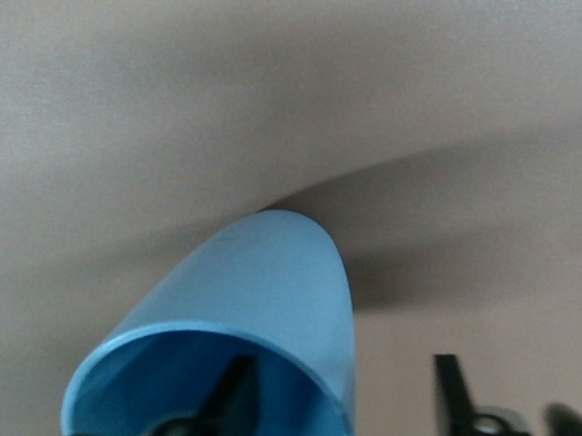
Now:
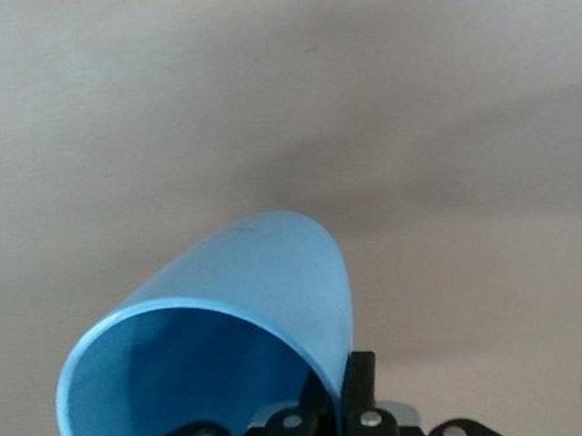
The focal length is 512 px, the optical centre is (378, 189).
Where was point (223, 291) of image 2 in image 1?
moved
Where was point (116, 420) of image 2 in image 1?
moved
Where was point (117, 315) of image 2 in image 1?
moved
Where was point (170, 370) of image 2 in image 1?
moved
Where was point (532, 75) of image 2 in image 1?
[215, 188]
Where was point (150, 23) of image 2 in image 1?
out of view
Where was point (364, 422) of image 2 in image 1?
on the gripper
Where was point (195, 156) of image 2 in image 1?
out of view
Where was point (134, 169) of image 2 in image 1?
out of view
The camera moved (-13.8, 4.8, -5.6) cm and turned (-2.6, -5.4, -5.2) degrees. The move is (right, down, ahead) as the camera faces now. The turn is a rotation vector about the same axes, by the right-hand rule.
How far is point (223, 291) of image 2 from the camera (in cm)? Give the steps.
Same point in image 1: it moved, so can't triangulate
Depth ≈ 13.9 cm
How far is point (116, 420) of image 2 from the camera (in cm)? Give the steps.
Same point in image 1: it moved, so can't triangulate
Depth ≈ 15.8 cm
